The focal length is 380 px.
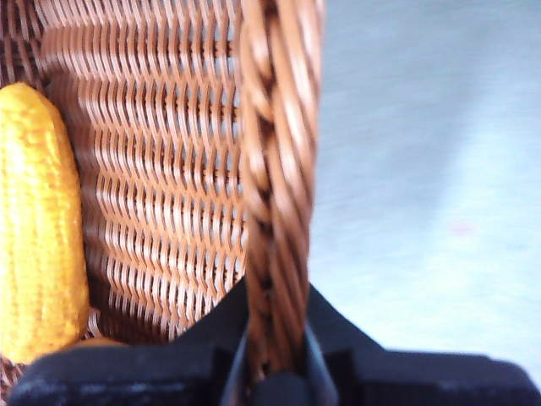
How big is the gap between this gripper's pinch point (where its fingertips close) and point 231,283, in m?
0.048

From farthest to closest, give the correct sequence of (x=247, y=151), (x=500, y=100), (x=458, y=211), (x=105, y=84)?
(x=458, y=211)
(x=500, y=100)
(x=105, y=84)
(x=247, y=151)

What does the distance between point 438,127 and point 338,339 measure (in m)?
0.209

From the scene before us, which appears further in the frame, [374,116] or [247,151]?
[374,116]

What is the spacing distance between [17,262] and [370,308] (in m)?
0.232

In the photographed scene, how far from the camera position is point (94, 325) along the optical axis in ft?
0.713

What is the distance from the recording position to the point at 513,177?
0.829ft

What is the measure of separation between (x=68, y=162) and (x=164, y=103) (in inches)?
2.62

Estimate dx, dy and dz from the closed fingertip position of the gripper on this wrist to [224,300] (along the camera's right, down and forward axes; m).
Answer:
(-0.014, 0.000, -0.033)

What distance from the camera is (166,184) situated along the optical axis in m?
0.182

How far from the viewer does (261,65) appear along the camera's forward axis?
76 mm

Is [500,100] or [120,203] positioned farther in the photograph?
[500,100]

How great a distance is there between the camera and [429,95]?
24.9 cm

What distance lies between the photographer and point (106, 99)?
18.9 centimetres

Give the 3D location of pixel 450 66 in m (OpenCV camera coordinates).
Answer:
(0.110, -0.086, 0.242)

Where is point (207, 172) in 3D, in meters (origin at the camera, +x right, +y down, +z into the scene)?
(-0.032, -0.013, 0.172)

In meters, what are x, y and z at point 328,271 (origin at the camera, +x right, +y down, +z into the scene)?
(0.039, 0.054, 0.293)

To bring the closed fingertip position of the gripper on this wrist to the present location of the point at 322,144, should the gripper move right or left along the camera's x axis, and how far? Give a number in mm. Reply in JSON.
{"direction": "right", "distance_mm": 32}

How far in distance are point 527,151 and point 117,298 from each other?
265 mm

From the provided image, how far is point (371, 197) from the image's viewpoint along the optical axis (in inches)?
10.72

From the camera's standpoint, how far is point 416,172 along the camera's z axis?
262 mm

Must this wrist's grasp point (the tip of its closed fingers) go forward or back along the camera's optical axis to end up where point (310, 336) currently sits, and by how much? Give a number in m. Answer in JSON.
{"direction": "back", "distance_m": 0.050}

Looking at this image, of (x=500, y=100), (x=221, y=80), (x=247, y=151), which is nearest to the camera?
(x=247, y=151)

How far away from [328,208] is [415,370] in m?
0.226

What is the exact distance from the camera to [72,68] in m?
0.196

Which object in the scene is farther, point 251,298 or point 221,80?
point 221,80

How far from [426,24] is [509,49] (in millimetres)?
53
